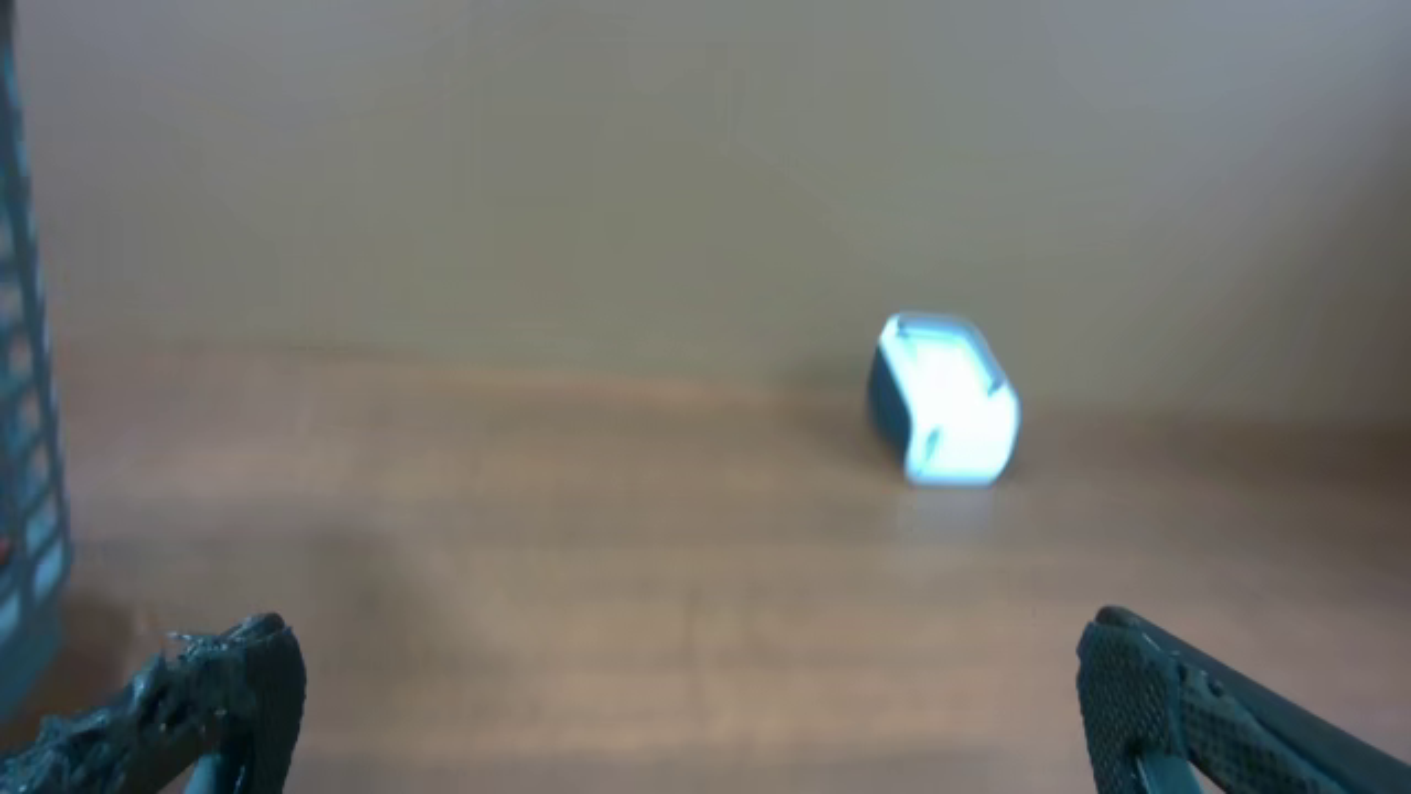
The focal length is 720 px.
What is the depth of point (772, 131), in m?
0.566
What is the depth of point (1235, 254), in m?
0.671
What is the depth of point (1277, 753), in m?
0.063
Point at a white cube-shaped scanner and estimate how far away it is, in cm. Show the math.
Location: (942, 404)
Edges: (869, 400), (1017, 400)
Size in the image = 1017 - 869 = 148 px
Actual size ≈ 11.4 cm
Depth = focal length · actual size / size in the image = 720 · 11.4 / 148 = 55.5 cm
